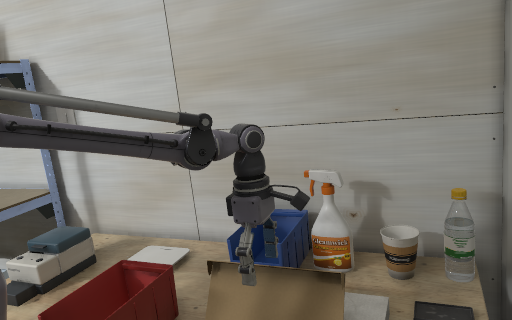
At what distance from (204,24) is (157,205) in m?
0.64

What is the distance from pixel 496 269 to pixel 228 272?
0.70 metres

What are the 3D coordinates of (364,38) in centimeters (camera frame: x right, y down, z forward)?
(27.5, -30.8, 100.5)

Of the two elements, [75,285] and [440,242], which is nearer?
[440,242]

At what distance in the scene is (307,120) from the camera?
1.11 m

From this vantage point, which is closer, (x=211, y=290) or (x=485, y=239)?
(x=211, y=290)

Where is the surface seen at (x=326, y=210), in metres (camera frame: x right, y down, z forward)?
(0.179, 0.128, 1.005)

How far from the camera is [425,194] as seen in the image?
103.5 centimetres

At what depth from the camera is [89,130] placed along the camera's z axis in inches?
20.80

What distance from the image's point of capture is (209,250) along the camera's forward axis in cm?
125.4

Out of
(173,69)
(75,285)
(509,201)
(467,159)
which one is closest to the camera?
(509,201)

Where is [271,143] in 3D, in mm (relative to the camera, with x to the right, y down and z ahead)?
(46, -49, 1172)

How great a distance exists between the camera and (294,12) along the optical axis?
1.06 meters

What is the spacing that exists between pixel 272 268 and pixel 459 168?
555 mm

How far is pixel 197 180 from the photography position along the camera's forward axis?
1307 mm

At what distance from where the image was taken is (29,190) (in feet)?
5.17

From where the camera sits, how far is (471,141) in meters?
0.96

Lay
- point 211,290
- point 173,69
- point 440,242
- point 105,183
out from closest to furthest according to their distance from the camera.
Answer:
point 211,290, point 440,242, point 173,69, point 105,183

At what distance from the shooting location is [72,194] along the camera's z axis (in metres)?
1.55

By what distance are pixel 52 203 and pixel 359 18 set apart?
1283mm

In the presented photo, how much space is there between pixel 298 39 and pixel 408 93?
0.32 meters

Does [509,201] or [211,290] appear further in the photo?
[509,201]

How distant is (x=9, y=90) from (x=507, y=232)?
1.01 m
